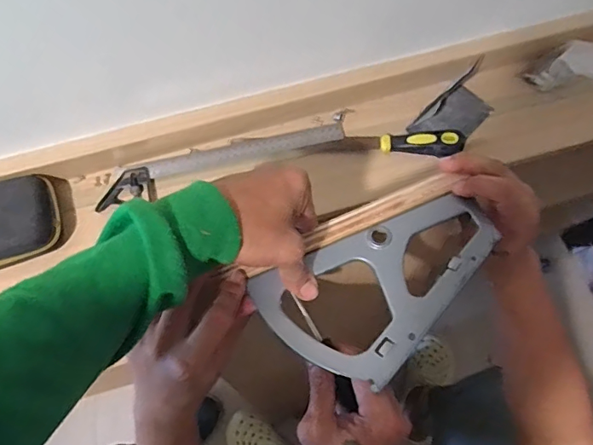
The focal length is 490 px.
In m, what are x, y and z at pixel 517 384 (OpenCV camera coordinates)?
(0.261, 0.191, 0.583)

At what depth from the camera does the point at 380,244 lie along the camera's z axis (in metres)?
0.437

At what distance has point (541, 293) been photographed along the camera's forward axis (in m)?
0.541

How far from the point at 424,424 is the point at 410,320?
31.85 inches

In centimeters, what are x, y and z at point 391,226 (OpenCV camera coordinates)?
(8.5, 0.3, 44.2)

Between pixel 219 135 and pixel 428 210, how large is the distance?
1.065 ft

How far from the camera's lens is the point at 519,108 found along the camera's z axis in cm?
68.1

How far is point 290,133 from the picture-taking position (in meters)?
0.681

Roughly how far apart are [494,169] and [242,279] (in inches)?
9.83

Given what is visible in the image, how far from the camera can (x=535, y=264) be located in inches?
21.05

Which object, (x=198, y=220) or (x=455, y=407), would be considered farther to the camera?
(x=455, y=407)

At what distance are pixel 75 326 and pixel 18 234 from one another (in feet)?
1.189

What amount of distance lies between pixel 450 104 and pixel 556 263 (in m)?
0.980

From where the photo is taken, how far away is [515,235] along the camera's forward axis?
45.0 cm

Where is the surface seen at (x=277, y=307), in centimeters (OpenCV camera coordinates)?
(-1.6, 7.2, 41.6)

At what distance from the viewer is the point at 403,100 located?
0.684 metres

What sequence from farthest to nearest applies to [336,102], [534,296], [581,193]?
[581,193]
[336,102]
[534,296]

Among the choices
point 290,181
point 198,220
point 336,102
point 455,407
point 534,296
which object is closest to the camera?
point 198,220

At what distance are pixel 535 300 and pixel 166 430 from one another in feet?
1.326

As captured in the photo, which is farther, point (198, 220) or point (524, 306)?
point (524, 306)

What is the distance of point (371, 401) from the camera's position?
1.259 ft

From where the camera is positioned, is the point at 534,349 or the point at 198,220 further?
the point at 534,349

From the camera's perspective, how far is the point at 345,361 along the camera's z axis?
39.6cm
